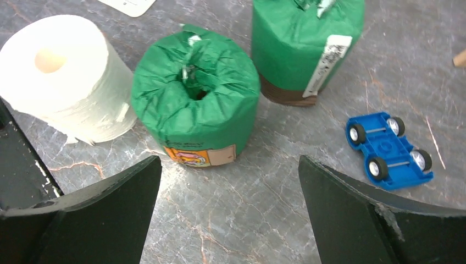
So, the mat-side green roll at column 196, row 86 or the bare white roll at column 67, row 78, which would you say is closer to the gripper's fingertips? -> mat-side green roll
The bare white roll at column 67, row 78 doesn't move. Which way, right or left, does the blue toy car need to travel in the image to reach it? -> left
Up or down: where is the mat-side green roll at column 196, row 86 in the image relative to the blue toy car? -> up
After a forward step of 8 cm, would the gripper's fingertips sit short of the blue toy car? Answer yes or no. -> No.
